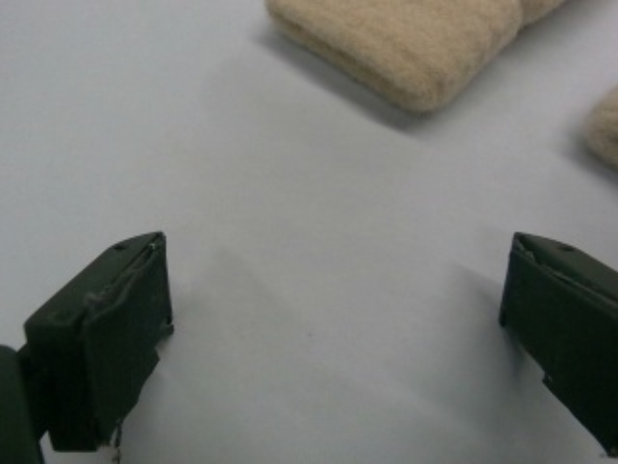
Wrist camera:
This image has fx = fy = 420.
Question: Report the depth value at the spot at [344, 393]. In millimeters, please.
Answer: Estimated at 96 millimeters.

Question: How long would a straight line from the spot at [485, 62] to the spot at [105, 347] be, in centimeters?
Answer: They're about 13.0 centimeters apart.

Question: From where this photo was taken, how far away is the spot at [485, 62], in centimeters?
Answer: Roughly 13.0 centimeters.

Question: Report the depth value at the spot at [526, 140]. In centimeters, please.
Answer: Looks like 13.2 centimeters.

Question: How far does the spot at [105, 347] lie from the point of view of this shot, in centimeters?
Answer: It's roughly 5.9 centimeters from the lens.

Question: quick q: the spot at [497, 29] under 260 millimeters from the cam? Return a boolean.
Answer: True

